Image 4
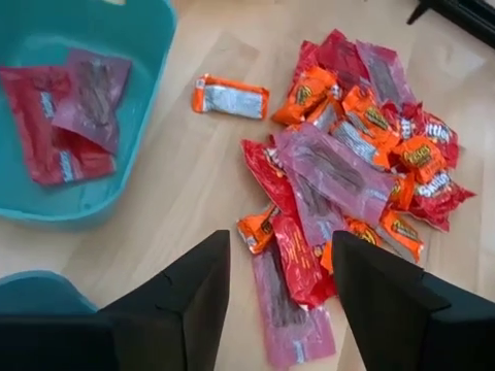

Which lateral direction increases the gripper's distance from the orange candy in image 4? left
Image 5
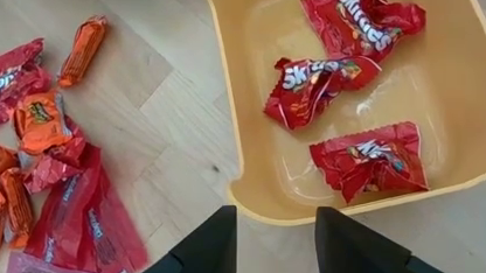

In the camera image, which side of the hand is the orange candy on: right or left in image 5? left
